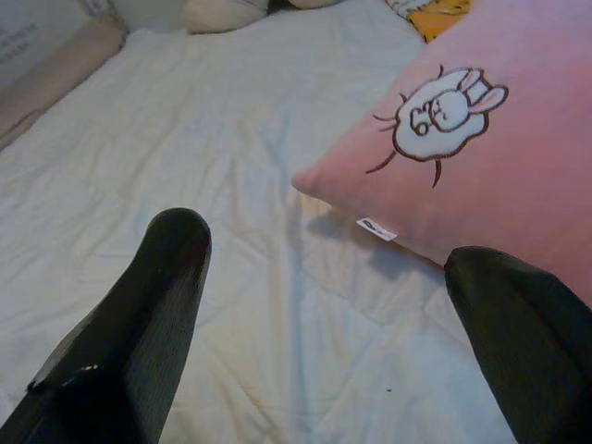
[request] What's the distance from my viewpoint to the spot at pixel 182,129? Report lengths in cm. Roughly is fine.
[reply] The camera is 60cm from the spot at pixel 182,129.
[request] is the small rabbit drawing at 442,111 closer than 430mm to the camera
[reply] yes
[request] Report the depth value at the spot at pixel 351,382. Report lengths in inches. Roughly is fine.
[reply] 10in from the camera.
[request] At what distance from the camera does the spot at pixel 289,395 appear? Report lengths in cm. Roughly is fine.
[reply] 26cm.
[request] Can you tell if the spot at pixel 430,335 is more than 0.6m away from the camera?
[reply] no
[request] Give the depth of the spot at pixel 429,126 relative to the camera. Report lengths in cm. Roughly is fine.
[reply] Depth: 26cm.
